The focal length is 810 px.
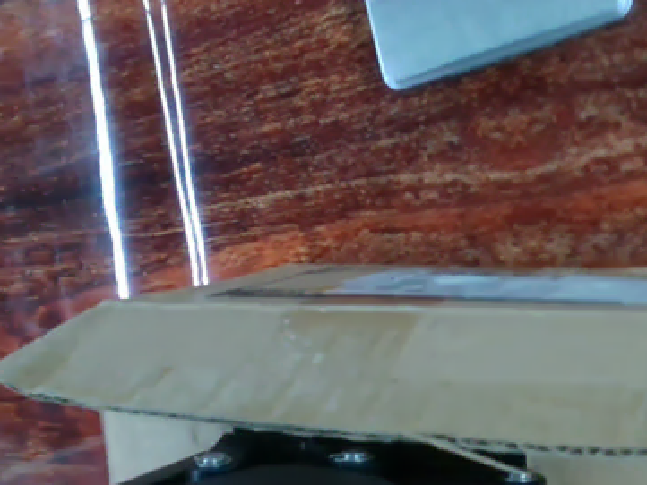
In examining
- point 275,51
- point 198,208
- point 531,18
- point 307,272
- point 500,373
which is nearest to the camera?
point 500,373

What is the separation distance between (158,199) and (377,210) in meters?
0.132

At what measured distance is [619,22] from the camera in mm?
335

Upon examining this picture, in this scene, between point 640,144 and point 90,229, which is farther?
point 90,229

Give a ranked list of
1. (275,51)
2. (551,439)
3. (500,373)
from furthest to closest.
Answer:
(275,51) → (500,373) → (551,439)

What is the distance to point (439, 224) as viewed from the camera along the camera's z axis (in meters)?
0.378

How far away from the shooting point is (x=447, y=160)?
373mm

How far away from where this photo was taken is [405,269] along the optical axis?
377mm

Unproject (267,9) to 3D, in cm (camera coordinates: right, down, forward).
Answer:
(-2.8, -11.7, 40.5)

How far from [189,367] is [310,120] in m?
0.199

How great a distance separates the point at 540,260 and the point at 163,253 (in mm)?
206

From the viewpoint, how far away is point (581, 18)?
0.327 metres

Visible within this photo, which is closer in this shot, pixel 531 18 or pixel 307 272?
pixel 531 18

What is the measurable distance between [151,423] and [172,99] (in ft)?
0.696

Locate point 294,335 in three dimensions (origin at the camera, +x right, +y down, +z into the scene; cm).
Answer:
(-0.8, 2.7, 23.5)

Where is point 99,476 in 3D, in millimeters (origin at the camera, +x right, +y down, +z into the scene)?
(-137, 143, 491)

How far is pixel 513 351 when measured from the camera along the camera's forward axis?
0.204m

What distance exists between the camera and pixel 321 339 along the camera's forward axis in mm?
230

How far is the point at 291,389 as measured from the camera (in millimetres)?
210

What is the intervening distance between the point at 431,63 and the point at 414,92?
2.3 cm

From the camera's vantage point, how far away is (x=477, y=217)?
369 mm

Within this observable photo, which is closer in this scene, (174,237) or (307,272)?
(307,272)

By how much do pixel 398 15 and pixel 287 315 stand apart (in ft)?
0.566
